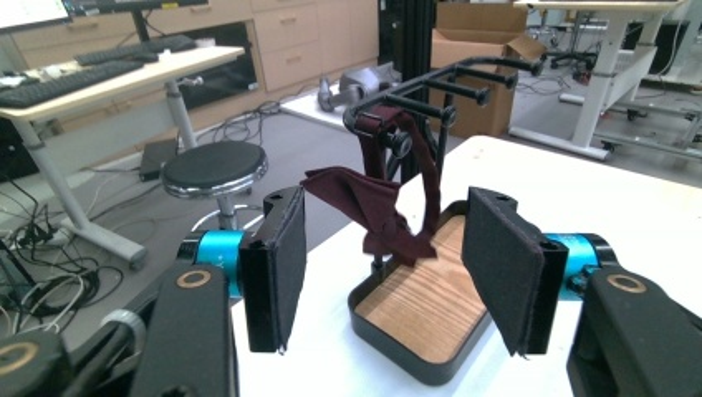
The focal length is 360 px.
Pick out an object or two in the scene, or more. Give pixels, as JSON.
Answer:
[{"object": "dark red strap", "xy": [389, 205]}]

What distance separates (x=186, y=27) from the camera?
2.11 meters

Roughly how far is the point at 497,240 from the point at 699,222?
0.47m

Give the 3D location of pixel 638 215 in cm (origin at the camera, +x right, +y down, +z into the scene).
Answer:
(33.6, 2.0, 41.7)

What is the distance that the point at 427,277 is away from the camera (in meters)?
0.34

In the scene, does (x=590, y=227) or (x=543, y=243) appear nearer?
(x=543, y=243)

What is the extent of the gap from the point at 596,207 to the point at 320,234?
42.97 inches

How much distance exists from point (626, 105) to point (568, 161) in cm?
203.9

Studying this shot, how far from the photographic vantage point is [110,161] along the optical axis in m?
2.08

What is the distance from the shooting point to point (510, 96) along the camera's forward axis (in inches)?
78.61

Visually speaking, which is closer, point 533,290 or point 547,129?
point 533,290

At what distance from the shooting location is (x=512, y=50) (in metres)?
1.71

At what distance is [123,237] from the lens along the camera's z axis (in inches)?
58.59

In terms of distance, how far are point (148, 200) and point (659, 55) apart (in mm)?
3276

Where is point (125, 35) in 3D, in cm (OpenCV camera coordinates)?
(-121.5, -87.8, 191.6)

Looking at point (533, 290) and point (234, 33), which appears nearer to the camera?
point (533, 290)

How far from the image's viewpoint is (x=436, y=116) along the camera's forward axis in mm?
214

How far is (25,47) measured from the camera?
166.3 centimetres
